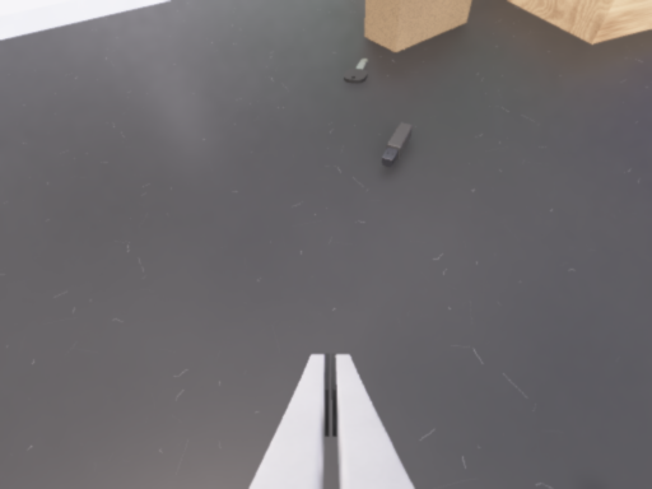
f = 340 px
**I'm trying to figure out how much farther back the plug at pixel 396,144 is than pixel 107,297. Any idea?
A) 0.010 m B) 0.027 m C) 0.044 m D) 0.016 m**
C) 0.044 m

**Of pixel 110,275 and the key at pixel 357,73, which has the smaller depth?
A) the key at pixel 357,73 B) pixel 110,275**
B) pixel 110,275

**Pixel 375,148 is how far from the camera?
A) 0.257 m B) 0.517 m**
A) 0.257 m

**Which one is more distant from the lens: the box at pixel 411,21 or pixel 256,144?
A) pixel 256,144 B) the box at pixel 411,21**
B) the box at pixel 411,21

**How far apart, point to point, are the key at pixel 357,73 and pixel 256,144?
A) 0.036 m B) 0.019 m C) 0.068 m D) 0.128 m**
D) 0.128 m

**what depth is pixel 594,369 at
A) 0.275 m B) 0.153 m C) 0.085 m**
B) 0.153 m

